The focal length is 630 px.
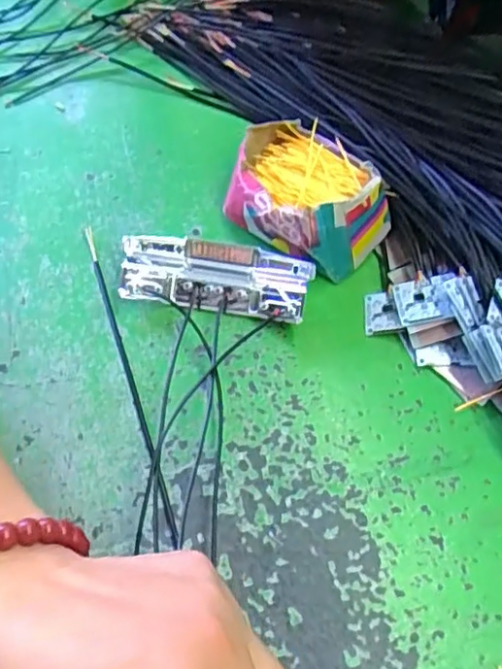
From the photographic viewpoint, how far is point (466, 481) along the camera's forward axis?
0.964 feet

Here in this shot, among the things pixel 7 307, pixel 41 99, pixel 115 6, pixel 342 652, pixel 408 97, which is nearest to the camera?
pixel 342 652

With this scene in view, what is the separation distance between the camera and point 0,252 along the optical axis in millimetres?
347

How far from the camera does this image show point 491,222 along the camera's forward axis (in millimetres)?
328

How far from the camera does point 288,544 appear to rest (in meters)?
0.275

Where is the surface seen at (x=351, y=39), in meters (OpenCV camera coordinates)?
(0.063, -0.184, 0.400)

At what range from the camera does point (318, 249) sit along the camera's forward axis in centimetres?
32.9

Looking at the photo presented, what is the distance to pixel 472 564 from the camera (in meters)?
0.275

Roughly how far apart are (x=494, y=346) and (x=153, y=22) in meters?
0.319

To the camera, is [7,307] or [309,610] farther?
[7,307]

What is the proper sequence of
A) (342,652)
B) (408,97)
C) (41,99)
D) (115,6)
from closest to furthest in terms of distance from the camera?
(342,652), (408,97), (41,99), (115,6)

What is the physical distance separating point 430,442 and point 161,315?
0.489ft

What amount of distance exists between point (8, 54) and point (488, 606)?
0.439m

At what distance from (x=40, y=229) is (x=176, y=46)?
0.176 m

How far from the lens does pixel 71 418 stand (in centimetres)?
29.9

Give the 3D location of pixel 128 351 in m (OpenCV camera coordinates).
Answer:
(-0.063, 0.009, 0.319)

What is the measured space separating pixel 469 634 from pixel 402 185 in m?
0.224

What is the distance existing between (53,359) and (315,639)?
17.9cm

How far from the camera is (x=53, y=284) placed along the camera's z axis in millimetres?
337

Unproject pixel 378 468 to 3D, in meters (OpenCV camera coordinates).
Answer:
(0.059, 0.063, 0.294)

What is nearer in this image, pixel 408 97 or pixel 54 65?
pixel 408 97

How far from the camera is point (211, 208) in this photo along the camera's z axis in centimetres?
36.9

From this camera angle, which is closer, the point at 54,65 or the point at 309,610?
the point at 309,610
